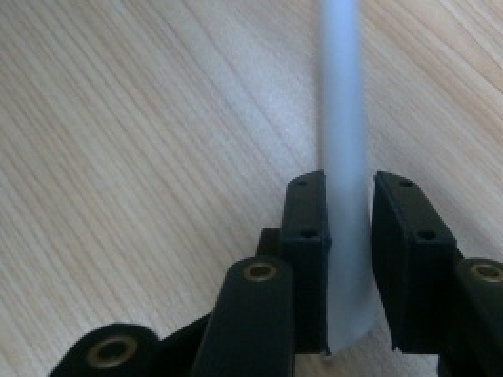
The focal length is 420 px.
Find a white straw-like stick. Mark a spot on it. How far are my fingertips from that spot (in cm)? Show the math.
Where the fingertips would meet: at (340, 214), depth ≈ 11.2 cm
White straw-like stick: at (351, 288), depth ≈ 9.2 cm
Ahead = object depth − fingertip depth = 9.2 − 11.2 = -2.0 cm
Right of the fingertips ≈ 0.1 cm
Down from the fingertips ≈ 1.5 cm
Straight-line distance = √(ahead² + right² + down²) = √((-2.0)² + 0.1² + 1.5²) = 2.5 cm
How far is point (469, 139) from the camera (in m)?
0.127
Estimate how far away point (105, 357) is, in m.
0.058
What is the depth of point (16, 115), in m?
0.112
